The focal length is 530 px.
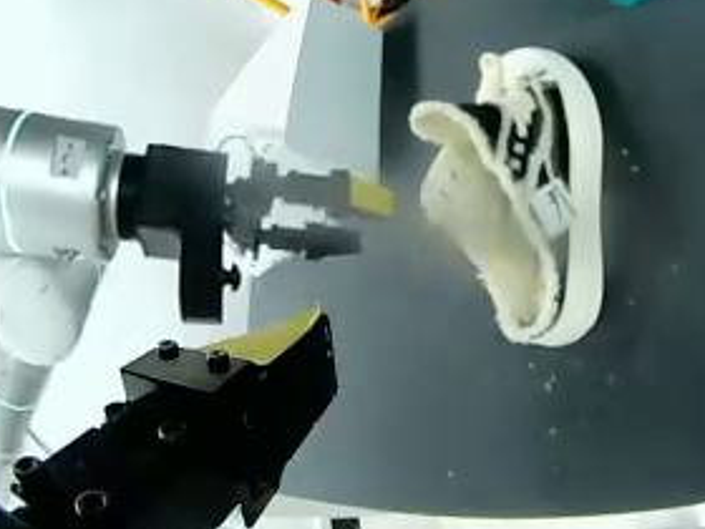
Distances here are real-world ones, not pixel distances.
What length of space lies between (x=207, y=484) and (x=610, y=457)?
33.5 centimetres

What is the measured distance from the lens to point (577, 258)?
34.9cm

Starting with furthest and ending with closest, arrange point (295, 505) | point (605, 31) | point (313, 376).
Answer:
point (295, 505), point (605, 31), point (313, 376)

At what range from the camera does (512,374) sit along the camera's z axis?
0.42m

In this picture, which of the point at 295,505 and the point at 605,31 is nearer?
the point at 605,31

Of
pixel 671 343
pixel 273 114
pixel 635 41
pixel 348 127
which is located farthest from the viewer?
pixel 273 114

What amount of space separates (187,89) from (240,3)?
496mm

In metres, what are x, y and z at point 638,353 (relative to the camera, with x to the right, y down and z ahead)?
(0.191, 0.070, 0.330)

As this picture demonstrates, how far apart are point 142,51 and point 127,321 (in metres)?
0.96

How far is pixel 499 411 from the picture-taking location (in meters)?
0.43

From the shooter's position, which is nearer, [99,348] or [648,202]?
[648,202]

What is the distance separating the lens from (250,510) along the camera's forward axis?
97 mm

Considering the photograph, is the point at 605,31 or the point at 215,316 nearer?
the point at 215,316

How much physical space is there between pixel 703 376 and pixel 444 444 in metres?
0.25

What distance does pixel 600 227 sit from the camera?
375mm

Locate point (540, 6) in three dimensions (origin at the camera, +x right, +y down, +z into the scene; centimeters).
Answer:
(19.0, -27.2, 48.8)

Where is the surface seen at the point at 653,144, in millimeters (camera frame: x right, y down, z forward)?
(224, -86, 346)

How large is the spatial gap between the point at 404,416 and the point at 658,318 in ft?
0.95

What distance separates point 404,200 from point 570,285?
11.69 inches

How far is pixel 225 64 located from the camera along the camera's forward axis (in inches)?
78.52

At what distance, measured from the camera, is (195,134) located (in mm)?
1872

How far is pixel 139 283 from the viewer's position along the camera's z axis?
5.289ft

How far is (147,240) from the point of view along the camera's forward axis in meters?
0.36
